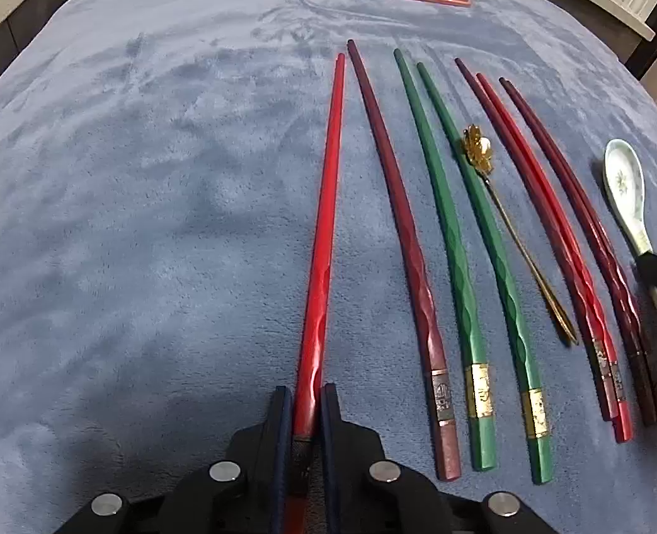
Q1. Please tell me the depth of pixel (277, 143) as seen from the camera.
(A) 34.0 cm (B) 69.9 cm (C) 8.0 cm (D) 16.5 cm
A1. (D)

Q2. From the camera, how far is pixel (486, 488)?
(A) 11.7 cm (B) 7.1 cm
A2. (A)

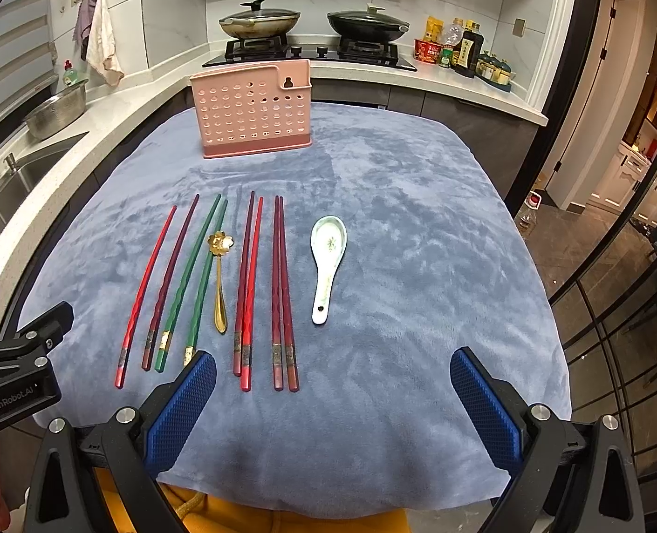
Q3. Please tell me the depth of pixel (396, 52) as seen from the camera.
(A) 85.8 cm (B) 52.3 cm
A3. (A)

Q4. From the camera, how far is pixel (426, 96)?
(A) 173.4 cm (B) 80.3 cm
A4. (B)

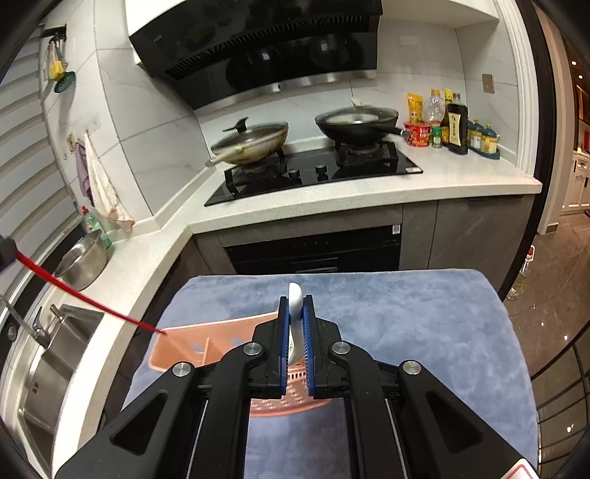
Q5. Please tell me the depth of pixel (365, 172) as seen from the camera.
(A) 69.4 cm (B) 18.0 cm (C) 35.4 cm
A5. (A)

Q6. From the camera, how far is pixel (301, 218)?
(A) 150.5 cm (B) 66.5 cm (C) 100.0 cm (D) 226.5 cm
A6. (B)

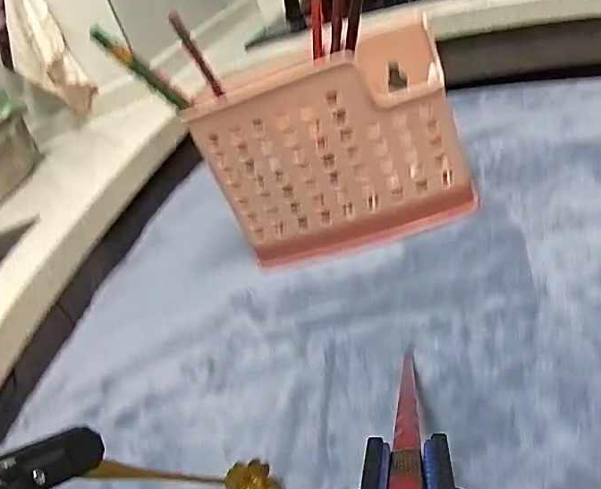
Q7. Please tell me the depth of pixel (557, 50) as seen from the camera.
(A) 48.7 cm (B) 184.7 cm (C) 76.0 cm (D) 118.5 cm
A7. (C)

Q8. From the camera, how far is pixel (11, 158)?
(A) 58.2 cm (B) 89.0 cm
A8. (B)

